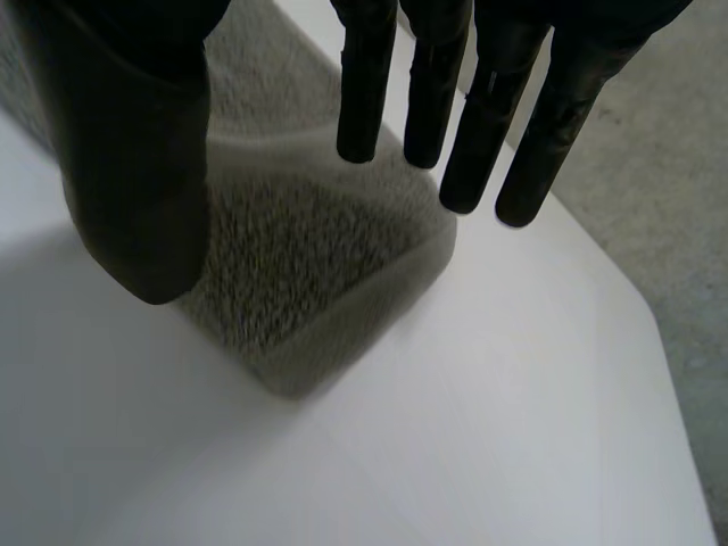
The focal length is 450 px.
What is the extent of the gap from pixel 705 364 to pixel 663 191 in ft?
0.823

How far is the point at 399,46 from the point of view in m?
0.537

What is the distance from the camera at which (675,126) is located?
51.2 centimetres

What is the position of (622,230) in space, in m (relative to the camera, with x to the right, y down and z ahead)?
(0.341, -0.051, 0.578)

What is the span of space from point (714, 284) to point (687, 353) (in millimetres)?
105

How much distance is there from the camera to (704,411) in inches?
24.63

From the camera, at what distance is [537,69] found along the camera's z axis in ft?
1.791

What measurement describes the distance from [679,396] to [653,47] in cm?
46.8

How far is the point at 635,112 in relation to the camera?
52.3 centimetres

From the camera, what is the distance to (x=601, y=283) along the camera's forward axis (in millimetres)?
491

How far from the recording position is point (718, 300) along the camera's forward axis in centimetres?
56.4

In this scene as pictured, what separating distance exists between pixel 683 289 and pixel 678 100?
23.7 cm

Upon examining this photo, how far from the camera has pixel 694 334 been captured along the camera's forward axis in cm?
59.2

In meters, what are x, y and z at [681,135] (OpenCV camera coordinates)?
(0.372, -0.154, 0.513)

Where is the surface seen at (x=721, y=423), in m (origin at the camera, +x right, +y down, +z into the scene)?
(0.507, 0.217, 0.622)

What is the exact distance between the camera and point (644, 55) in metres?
0.498
